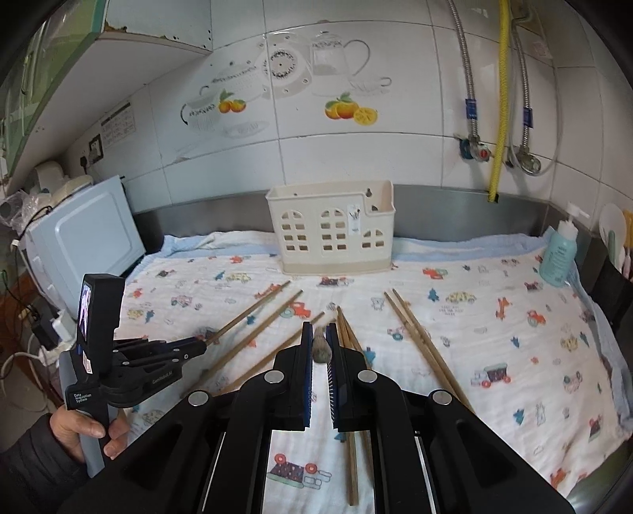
With the gripper fingers opening to 10 centimeters, is the cream utensil basket at <330, 227> too wide to fit between them?
yes
Image-space vertical direction of the cream utensil basket at <330, 227> relative to the cartoon-print cloth at <517, 339>: up or down?
up
Seen from the wrist camera, is moving the cartoon-print cloth at <517, 339> toward the cream utensil basket at <330, 227> a move to the right or to the left?
left
